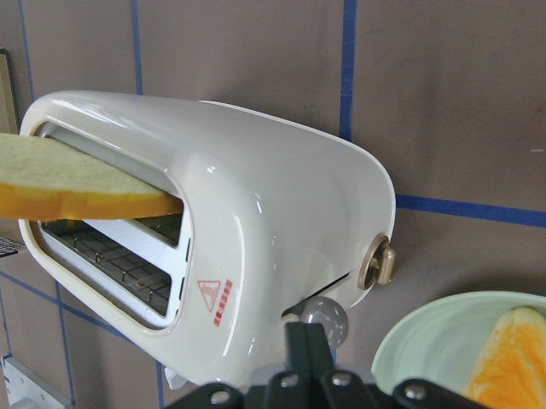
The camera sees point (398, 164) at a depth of 11 in.
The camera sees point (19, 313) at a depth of 29 in.
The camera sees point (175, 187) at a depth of 8 in.
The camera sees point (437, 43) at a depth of 10 in.
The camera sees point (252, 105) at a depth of 14 in.
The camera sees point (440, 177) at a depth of 11 in.
